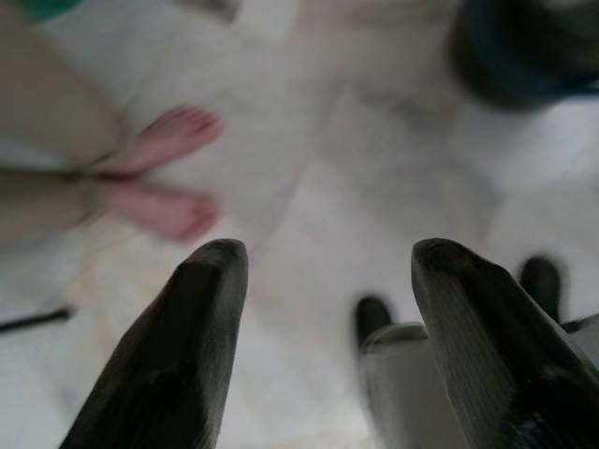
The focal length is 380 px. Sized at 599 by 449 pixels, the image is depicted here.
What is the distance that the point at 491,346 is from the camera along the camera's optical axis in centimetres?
6.3

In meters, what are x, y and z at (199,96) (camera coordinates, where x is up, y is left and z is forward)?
(0.254, 0.200, 0.739)

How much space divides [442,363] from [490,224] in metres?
0.63

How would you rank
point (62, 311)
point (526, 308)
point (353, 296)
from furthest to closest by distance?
point (62, 311), point (353, 296), point (526, 308)

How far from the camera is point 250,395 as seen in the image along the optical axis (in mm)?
647

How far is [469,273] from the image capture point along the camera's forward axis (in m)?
0.07

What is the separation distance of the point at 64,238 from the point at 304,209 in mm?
499

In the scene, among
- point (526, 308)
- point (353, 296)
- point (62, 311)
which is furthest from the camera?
point (62, 311)

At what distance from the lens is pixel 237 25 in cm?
74.3

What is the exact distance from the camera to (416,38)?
0.77 m

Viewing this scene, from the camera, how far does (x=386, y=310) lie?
61.3 cm

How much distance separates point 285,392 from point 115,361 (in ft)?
2.08

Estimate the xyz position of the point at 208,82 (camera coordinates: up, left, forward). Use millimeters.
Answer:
(283, 184, 742)

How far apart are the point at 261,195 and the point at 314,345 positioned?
270mm

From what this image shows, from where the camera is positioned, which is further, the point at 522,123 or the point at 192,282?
the point at 522,123

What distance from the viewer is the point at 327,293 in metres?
0.64

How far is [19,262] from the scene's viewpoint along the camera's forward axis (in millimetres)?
782

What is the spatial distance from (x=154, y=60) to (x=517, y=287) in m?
0.88

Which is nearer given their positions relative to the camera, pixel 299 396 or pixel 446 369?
pixel 446 369

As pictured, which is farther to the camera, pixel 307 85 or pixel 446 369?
pixel 307 85

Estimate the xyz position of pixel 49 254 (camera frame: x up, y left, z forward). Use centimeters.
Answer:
(-5.6, 51.5, 77.0)

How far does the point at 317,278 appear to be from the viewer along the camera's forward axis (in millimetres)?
644
